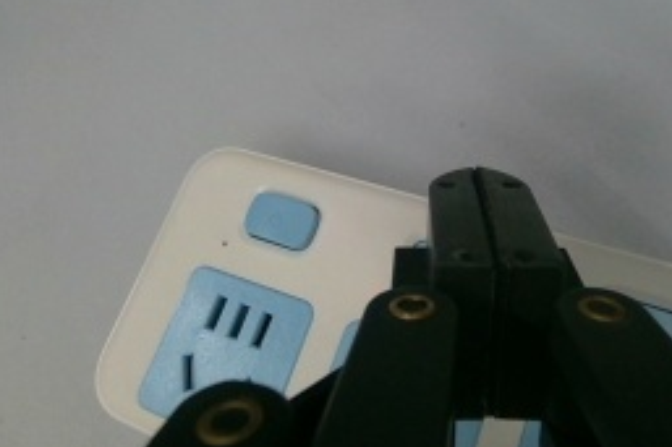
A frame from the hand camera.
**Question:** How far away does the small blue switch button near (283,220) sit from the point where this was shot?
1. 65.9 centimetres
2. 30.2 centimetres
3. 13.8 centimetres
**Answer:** 3

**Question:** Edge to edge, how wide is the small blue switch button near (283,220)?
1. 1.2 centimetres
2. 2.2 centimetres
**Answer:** 1

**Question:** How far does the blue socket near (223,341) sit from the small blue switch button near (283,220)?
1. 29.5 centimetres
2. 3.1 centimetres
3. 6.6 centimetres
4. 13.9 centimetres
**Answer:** 2

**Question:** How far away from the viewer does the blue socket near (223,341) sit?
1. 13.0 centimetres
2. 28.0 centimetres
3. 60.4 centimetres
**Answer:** 1

